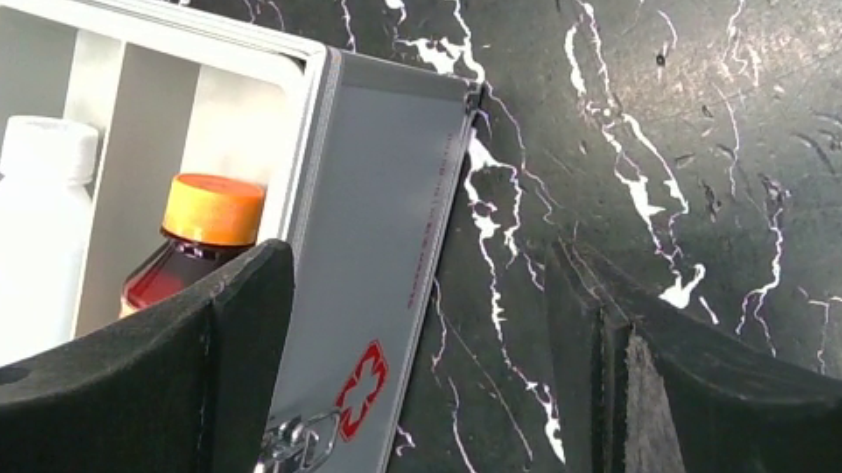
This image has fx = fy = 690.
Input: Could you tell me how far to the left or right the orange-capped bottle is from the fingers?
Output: left by 2.5 inches
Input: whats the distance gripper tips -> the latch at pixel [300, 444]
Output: 4.7 inches
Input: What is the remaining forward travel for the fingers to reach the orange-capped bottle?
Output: 1.5 inches
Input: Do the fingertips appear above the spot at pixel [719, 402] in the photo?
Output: yes
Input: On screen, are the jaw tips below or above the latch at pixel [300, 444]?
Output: above
